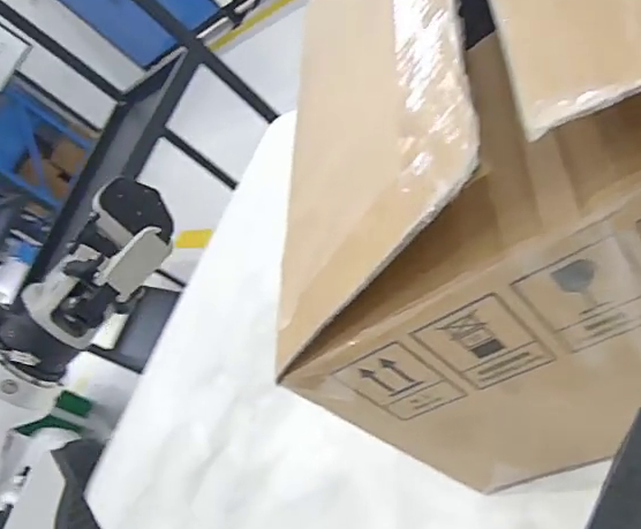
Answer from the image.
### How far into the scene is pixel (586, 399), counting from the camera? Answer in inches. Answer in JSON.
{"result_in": 8.6}

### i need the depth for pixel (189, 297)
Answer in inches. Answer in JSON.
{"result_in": 29.7}

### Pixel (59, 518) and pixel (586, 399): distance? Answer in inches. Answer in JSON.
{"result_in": 7.9}

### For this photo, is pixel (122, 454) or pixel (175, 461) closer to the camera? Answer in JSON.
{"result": "pixel (175, 461)"}

